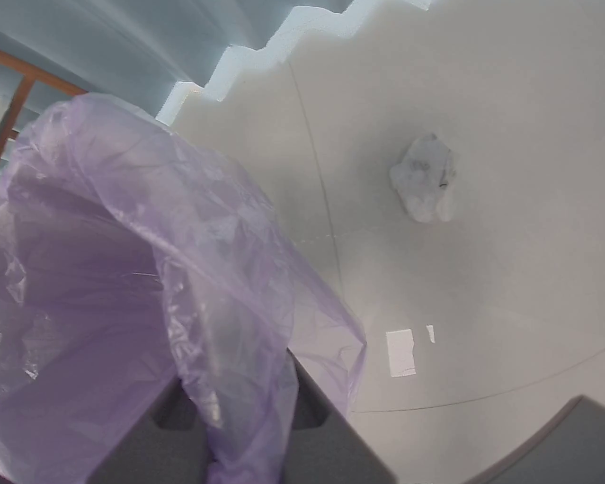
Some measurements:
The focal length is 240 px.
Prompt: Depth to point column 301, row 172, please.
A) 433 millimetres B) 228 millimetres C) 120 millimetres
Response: A

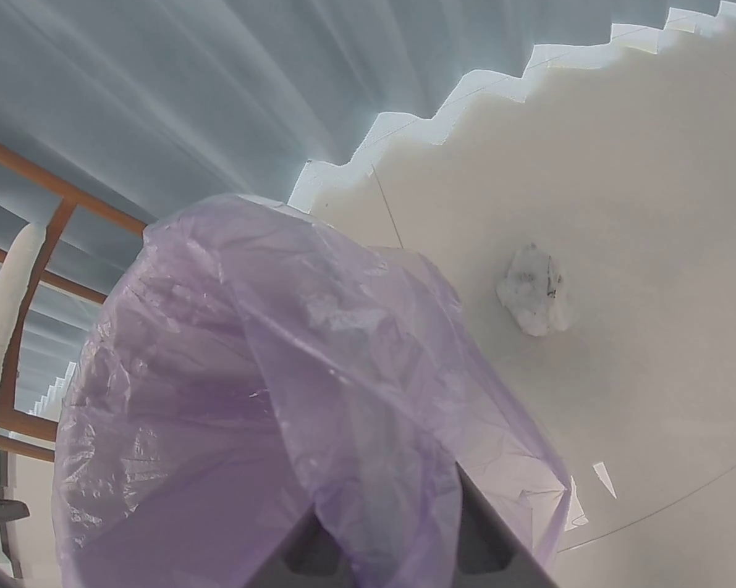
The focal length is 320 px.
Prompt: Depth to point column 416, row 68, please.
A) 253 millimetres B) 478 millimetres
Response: B

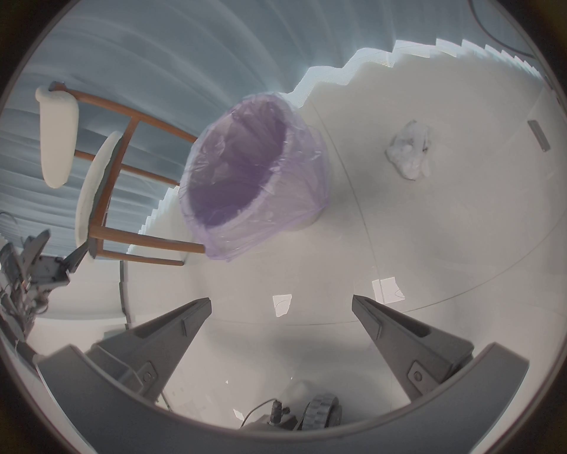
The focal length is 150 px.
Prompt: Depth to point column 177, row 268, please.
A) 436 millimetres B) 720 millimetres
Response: B

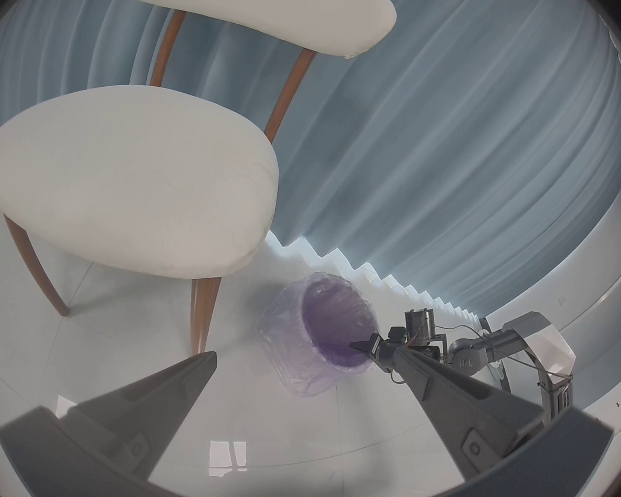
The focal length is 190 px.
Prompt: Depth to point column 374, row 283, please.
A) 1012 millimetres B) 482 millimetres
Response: A

